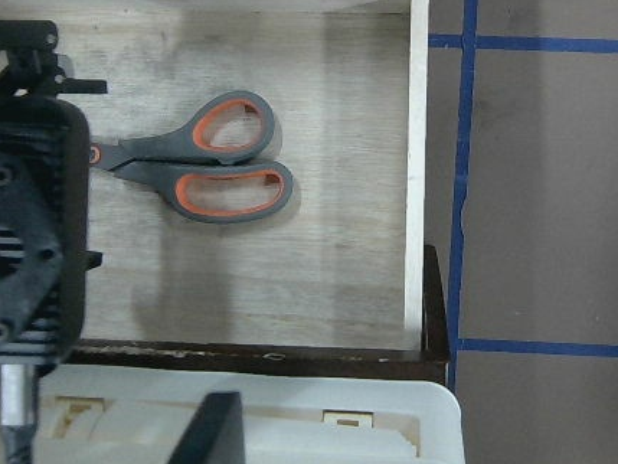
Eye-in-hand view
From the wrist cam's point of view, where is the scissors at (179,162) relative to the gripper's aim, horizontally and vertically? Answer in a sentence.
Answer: Go 5.5 inches left and 1.2 inches up.
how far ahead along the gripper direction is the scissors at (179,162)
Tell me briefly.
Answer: Approx. 9.4 inches.
